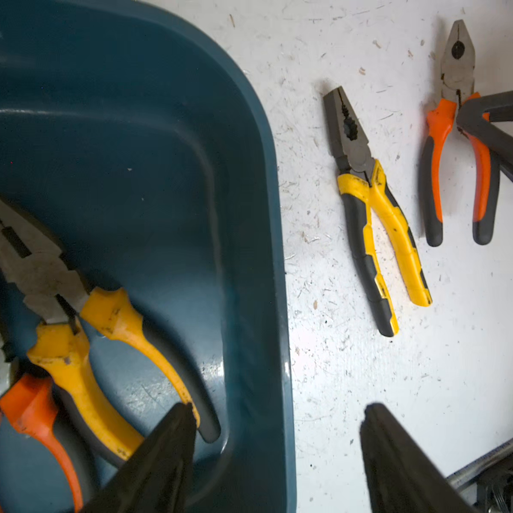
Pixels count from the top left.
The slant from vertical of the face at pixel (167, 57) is 5 deg.
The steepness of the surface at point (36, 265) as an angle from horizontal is 0 deg.
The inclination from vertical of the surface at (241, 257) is 6 deg.
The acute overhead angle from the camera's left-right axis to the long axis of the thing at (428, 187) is 79 deg.
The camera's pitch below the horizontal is 71 deg.
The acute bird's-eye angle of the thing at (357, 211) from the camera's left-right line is 70 deg.
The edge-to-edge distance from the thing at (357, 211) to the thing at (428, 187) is 2.4 inches.
